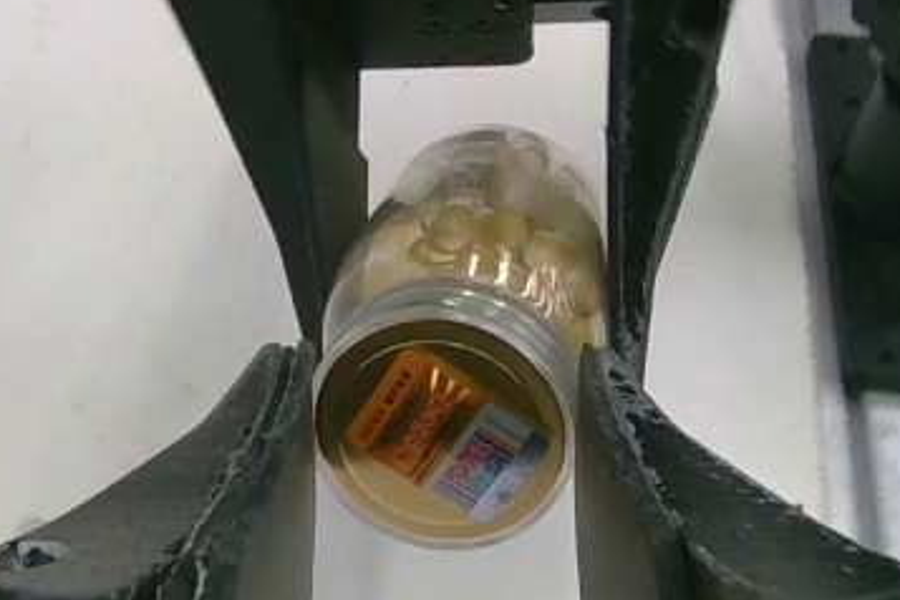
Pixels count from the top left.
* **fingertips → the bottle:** 1.2 cm
